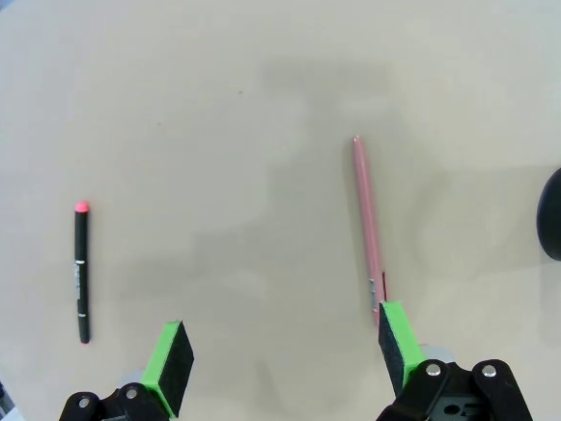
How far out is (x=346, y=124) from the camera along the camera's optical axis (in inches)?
8.80

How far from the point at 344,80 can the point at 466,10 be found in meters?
0.11

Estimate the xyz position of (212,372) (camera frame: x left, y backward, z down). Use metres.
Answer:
(0.058, -0.275, 0.138)

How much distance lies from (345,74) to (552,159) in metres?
0.17

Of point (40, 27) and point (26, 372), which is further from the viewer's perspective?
point (26, 372)

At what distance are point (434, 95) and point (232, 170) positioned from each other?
148mm

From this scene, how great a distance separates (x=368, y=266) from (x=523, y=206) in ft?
0.43

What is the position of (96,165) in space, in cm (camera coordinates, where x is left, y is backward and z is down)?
(14.3, -24.6, -3.6)

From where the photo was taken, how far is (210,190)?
9.51 inches

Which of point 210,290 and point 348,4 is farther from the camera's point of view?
point 210,290

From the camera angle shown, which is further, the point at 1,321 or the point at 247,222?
the point at 1,321

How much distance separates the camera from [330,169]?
9.10 inches

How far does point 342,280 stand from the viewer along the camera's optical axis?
9.71 inches

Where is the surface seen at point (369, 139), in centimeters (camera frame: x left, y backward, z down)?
(-5.9, -22.4, -4.7)

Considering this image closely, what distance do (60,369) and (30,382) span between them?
80 mm

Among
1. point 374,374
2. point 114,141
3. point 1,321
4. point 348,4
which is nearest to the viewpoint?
point 348,4

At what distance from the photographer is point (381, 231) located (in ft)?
0.78

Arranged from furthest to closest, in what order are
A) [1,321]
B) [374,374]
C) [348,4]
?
[1,321] > [374,374] > [348,4]

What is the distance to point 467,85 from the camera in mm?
208

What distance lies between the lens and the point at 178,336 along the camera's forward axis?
13.0 cm

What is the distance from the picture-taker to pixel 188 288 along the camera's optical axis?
0.852 ft

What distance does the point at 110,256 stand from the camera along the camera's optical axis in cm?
26.1

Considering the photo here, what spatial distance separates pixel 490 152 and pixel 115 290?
1.022 feet
